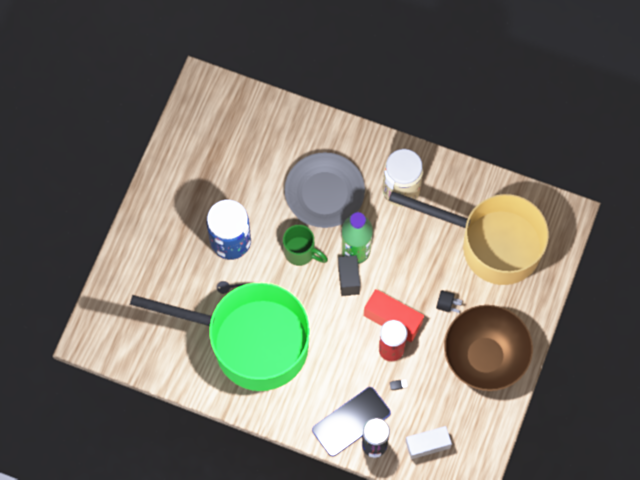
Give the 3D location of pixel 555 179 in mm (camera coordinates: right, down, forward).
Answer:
(616, -158, 4435)

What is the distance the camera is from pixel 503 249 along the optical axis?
3.56m

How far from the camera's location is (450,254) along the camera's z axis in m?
3.56

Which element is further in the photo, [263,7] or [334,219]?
[263,7]

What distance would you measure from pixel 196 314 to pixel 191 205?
0.988ft

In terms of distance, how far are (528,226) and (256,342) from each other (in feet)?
2.05

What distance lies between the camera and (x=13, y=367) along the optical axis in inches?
168.37

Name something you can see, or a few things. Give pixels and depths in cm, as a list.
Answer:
- jar (402,174): 345.9 cm
- pot (252,334): 350.0 cm

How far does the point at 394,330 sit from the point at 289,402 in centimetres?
27.5

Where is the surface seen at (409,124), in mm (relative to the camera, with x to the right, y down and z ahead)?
(237, -306, 4485)

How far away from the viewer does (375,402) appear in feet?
11.32

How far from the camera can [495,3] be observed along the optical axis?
4.60 metres

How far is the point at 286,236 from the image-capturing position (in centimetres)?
351.4

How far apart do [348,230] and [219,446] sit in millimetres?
1011

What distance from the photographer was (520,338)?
11.369 feet

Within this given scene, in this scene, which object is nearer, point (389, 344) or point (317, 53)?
point (389, 344)

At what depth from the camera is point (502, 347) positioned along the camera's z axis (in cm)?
348.9

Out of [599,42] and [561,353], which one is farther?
[599,42]
